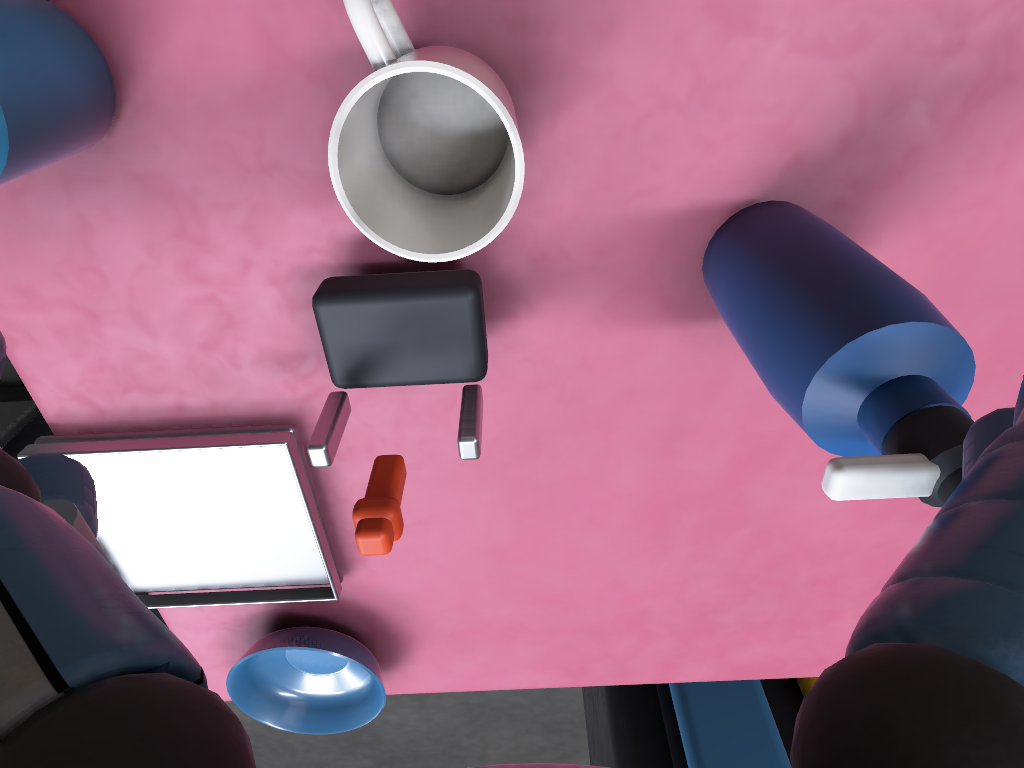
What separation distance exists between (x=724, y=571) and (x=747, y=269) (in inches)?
13.28

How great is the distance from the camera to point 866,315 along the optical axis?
25.6 centimetres

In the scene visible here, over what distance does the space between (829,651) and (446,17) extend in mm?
672

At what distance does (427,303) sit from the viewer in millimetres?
354

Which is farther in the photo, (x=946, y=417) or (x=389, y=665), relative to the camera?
(x=389, y=665)

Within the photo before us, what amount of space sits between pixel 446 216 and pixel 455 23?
0.10m

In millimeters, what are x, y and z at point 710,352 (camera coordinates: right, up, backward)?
(141, 22, -434)

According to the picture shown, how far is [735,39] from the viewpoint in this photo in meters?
0.33

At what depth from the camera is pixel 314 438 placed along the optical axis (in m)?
0.34

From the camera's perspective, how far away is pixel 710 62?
13.10 inches

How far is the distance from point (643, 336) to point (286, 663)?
19.34 inches

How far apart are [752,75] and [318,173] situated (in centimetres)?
25.2

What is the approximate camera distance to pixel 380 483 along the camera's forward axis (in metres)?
0.30

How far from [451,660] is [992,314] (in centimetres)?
55.9

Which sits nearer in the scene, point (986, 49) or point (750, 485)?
point (986, 49)

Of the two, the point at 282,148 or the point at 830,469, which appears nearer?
the point at 830,469

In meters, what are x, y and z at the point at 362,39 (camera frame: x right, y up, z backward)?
(-0.062, 0.142, -0.252)

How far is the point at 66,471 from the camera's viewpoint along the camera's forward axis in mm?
127

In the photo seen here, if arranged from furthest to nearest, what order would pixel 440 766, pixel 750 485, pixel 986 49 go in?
pixel 440 766 > pixel 750 485 > pixel 986 49

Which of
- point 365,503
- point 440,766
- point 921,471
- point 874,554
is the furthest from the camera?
point 440,766

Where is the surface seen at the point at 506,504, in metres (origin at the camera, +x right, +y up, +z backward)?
(-0.005, -0.101, -0.514)

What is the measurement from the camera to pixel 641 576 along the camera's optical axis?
1.859ft

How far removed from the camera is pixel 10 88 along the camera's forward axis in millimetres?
262
